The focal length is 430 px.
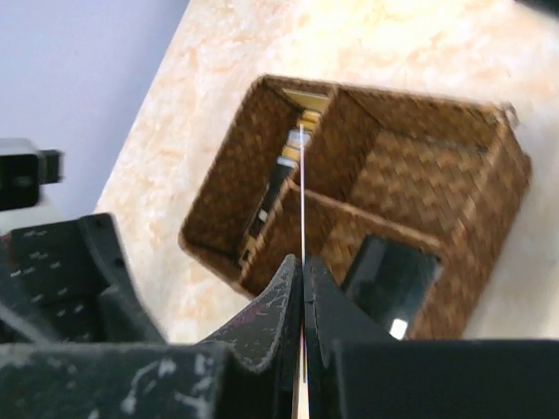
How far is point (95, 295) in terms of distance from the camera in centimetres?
27.9

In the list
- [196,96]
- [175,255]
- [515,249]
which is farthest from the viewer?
[196,96]

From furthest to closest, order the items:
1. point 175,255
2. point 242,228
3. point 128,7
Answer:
1. point 128,7
2. point 175,255
3. point 242,228

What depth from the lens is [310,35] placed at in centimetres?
52.9

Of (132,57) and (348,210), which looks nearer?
(348,210)

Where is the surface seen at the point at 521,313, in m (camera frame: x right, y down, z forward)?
(0.165, 0.071, 0.279)

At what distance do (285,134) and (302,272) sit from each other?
35.5 cm

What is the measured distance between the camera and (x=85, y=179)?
2.531 feet

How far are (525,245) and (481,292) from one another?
0.045 meters

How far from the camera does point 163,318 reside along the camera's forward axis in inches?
20.85

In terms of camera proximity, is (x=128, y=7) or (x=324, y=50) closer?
(x=324, y=50)

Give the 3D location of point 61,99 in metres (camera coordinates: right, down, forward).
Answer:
(-0.351, -0.179, 0.723)

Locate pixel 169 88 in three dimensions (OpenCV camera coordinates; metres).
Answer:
(-0.179, -0.200, 0.723)

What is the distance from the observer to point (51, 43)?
699 millimetres

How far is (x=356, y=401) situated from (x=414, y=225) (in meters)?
0.339

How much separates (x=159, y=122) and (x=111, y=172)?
0.521 ft

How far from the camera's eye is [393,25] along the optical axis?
44.3 cm

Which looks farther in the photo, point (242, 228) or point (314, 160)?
point (242, 228)

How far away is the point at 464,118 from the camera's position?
293mm

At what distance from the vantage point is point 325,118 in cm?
35.8

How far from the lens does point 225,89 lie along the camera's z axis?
61.1 centimetres

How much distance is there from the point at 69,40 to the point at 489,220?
2.315 ft

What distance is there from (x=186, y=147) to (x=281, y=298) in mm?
551
